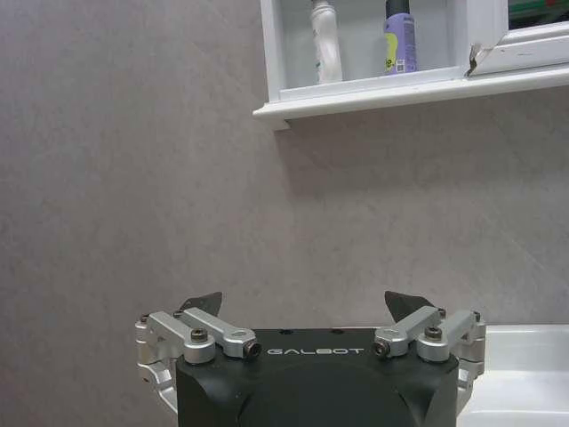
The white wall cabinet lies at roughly 458 mm from the camera.
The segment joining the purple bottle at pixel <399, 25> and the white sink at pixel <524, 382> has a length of 575 mm.
